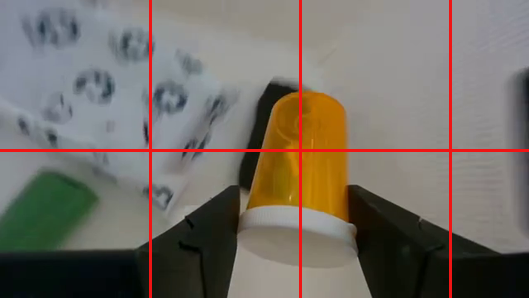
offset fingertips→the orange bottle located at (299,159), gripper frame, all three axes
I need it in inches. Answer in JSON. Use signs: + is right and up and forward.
{"right_in": 0.0, "up_in": 0.8, "forward_in": -0.4}

